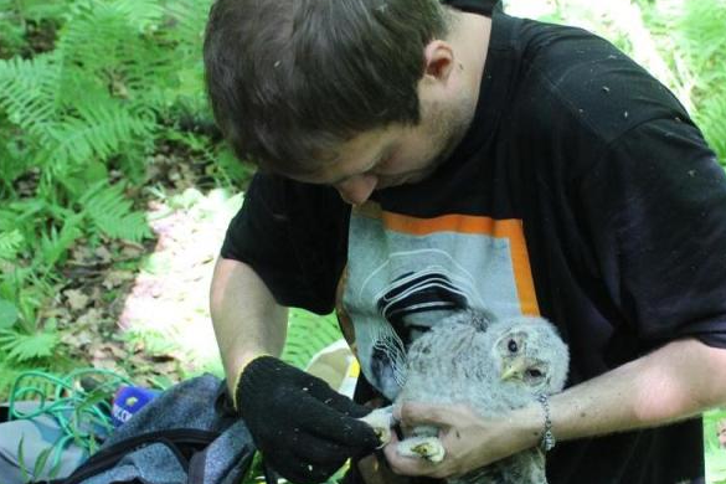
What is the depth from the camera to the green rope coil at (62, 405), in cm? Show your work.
Opposite edges: (11, 385), (128, 385)
Physical span across the line of sight ≈ 38.5 cm
Apparent span = 128 − 11 = 117 px
Focal length ≈ 1070 px
Depth = focal length × physical span / apparent span = 1070 × 38.5 / 117 = 352.1 cm
